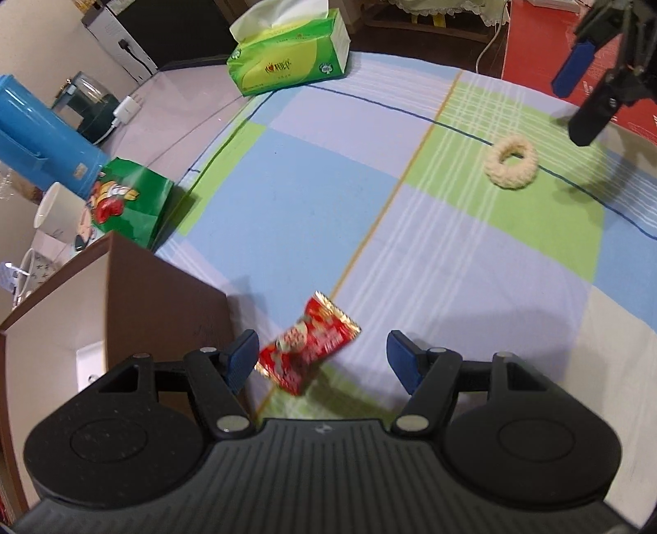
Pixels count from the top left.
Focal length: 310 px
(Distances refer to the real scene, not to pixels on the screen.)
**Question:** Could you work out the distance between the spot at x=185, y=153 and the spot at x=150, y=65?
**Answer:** 25.1 in

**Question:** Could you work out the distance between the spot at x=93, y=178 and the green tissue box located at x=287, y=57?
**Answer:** 15.6 in

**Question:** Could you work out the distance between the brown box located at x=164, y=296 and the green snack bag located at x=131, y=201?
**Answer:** 6.1 in

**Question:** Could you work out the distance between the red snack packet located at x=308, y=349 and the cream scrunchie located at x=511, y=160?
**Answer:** 8.5 in

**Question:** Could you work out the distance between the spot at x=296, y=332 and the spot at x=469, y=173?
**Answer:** 7.0 in

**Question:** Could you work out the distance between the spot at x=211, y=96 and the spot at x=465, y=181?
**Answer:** 14.9 in

